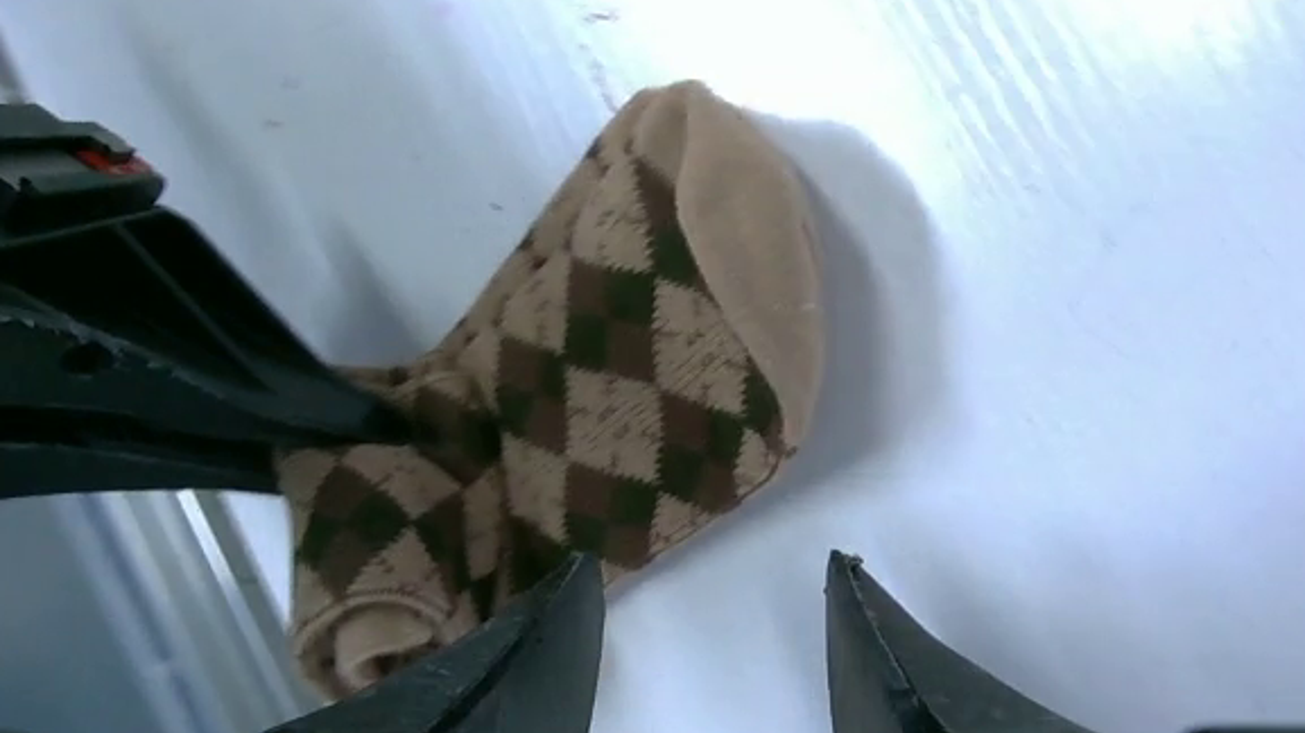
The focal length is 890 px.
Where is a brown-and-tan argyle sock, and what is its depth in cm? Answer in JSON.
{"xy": [625, 383], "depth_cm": 20.1}
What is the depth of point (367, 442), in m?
0.221
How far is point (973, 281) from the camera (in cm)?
17.6
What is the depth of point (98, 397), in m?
0.174
